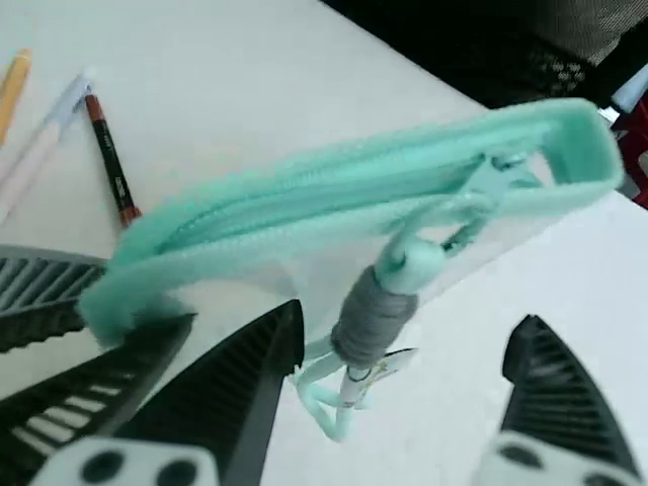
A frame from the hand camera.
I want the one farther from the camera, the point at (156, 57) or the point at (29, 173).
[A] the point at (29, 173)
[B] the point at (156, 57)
[B]
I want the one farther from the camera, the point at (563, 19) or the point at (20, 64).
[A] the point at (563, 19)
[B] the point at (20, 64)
[A]
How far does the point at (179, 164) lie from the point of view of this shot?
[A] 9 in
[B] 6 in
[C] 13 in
[C]
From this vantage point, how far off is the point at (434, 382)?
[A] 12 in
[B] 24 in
[A]
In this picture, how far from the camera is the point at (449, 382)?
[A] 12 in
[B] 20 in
[A]
